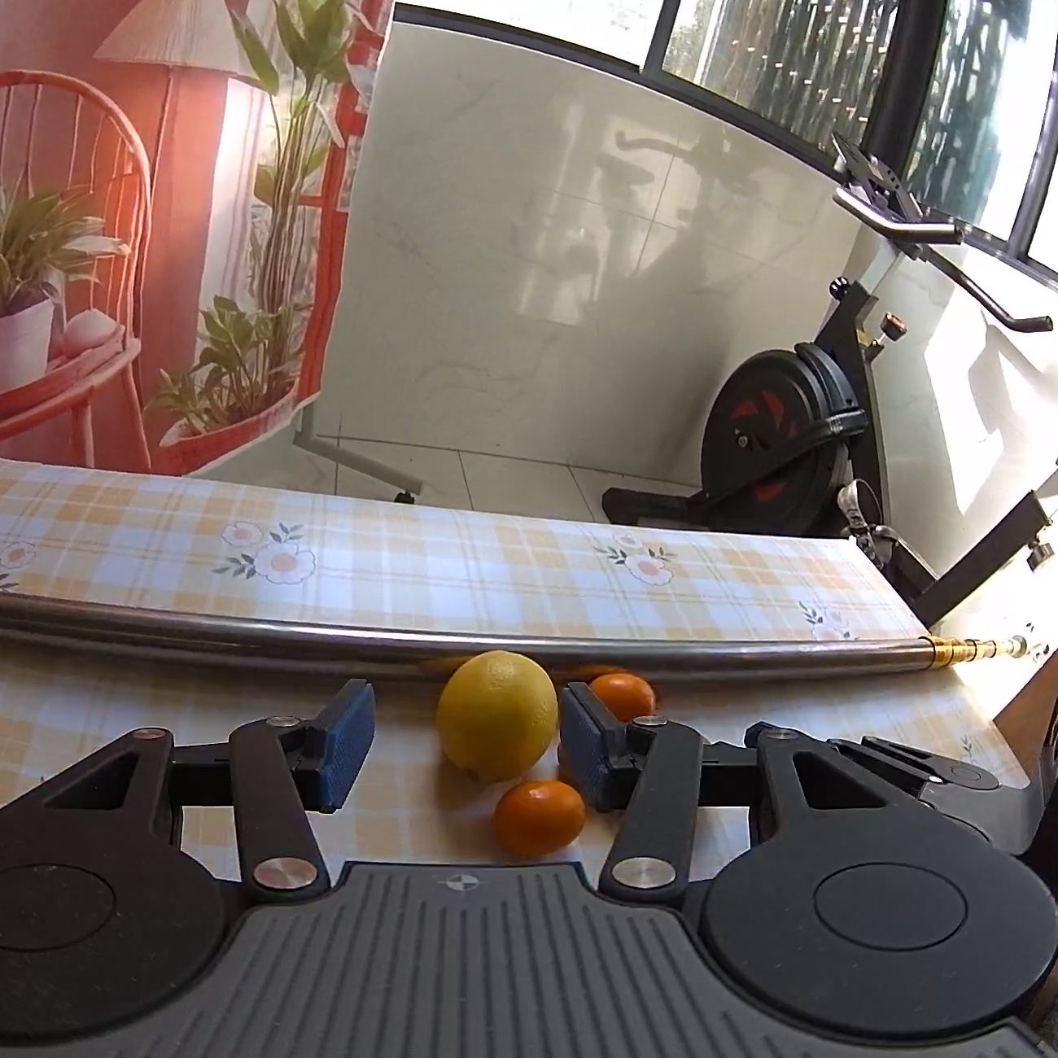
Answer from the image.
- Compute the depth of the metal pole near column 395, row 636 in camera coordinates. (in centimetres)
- 30.4 centimetres
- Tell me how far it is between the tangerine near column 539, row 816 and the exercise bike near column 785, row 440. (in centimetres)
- 113.9 centimetres
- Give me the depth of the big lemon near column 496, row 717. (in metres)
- 0.259 metres
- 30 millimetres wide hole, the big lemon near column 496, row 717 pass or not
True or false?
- false
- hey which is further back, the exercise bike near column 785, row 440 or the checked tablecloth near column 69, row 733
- the exercise bike
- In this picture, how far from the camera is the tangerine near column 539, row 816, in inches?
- 9.5 inches
